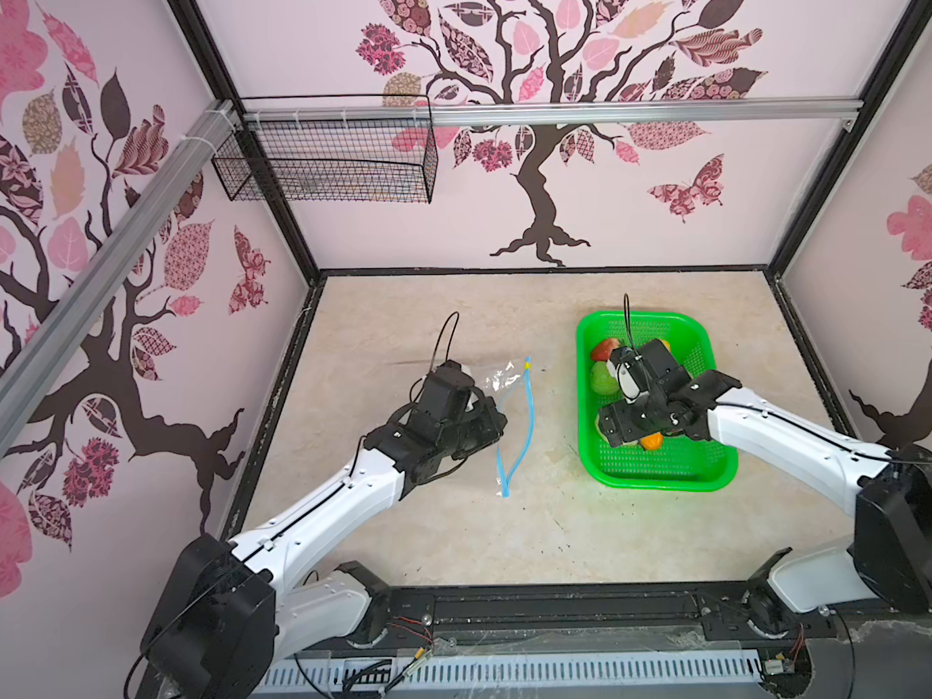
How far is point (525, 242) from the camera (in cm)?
122.8
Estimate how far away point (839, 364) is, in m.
1.077
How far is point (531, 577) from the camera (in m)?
0.804
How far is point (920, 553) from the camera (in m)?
0.429
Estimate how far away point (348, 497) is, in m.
0.515
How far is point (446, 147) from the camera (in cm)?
102.5
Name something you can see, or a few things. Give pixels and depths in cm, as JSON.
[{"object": "black base rail", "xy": [876, 637], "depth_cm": 73.9}]
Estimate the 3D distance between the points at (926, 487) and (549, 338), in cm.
73.5
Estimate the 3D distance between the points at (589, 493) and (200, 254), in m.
0.811
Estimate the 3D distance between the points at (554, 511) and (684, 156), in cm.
77.2
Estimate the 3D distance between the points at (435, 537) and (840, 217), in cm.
107.4
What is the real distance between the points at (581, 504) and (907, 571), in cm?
52.3
